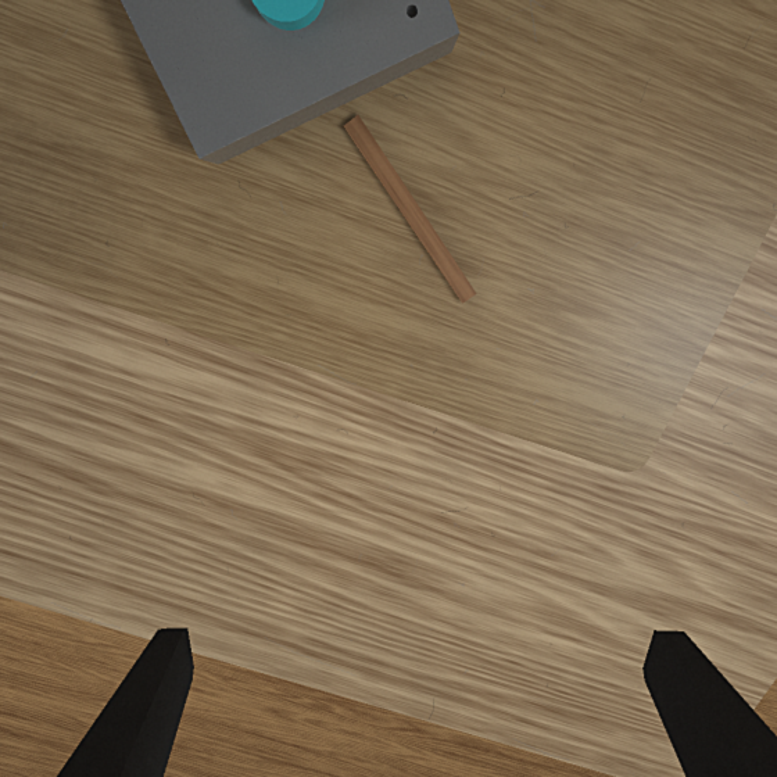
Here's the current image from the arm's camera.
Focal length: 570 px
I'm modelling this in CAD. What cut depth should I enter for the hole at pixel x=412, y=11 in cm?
About 0.6 cm.
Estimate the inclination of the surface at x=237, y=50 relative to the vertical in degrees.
About 90 deg.
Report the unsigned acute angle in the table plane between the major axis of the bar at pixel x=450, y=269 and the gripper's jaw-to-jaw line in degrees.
About 53 deg.
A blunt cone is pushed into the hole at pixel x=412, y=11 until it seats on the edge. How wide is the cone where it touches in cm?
About 0.6 cm.
